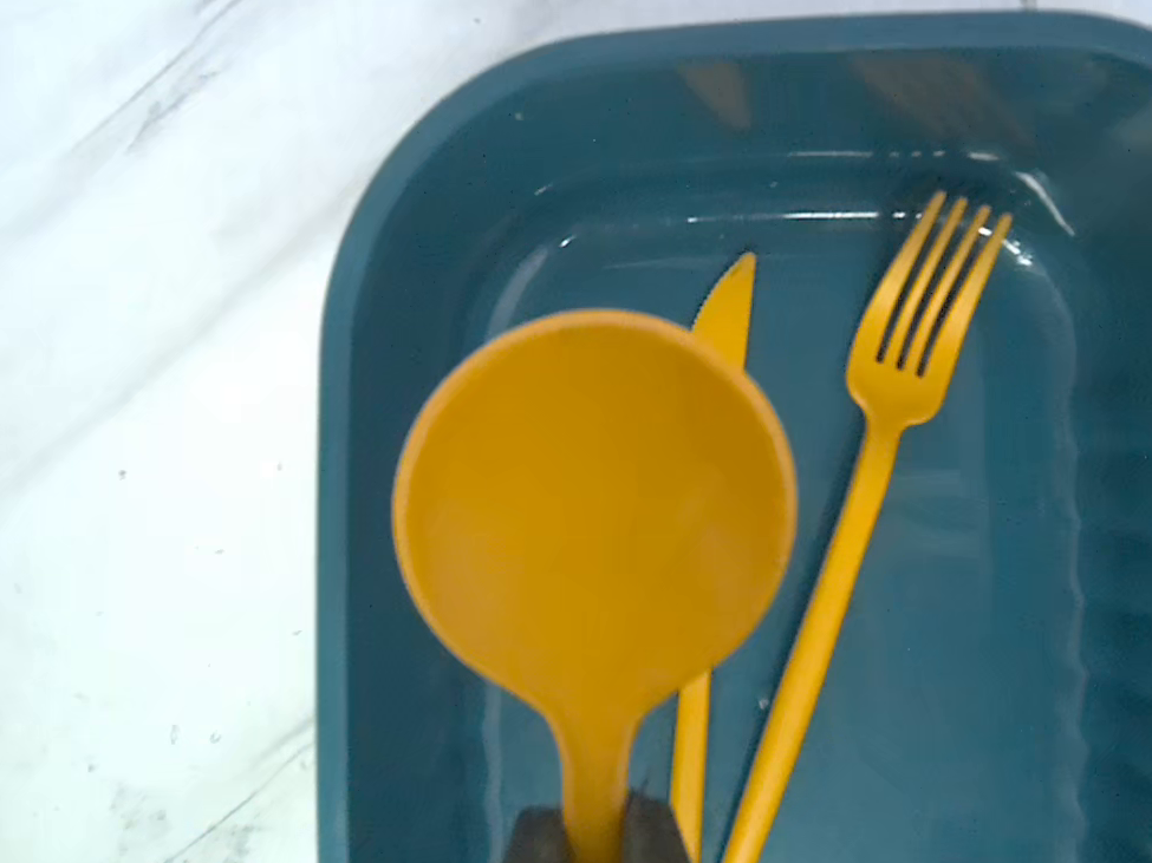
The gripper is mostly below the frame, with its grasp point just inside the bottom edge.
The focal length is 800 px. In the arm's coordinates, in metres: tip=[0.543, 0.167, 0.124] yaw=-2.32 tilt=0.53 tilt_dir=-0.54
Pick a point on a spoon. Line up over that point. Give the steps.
Spoon: pixel (591, 504)
Where the gripper would land: (625, 637)
Error right in the image ≈ 0.004 m
Error up in the image ≈ 0.039 m
Image right, in the arm's axes = (cos(yaw), sin(yaw)) = (cos(-2.32), sin(-2.32)) = (-0.681, -0.732)
Image up, in the arm's axes = (-sin(yaw), cos(yaw)) = (0.732, -0.681)
Move = error right × image right + error up × image up = 0.004 × (-0.681, -0.732) + 0.039 × (0.732, -0.681) = (0.026, -0.029) m
Goal = tip + move = (0.543, 0.167) + (0.026, -0.029) = (0.569, 0.138) m
Distance to move = √(0.026² + (-0.029)²) = 0.039 m
Lined up before moving (within 0.02 m)? 0.039 ≥ 0.02, so no
